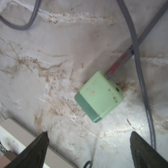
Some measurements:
**Question:** Would the gripper have to move left or right to meet the green charger at (x=99, y=96)? Tell me briefly.
**Answer:** Right!

**Question:** In the tool frame, what's the up-or-down component of the offset to the green charger at (x=99, y=96) from the tool axis? No need to be exact. Tell me briefly.
**Answer:** You need 3 cm up.

**Question:** How far to go forward till I'm level with the green charger at (x=99, y=96)? No need to be exact. Tell me briefly.
**Answer:** 2 cm or so.

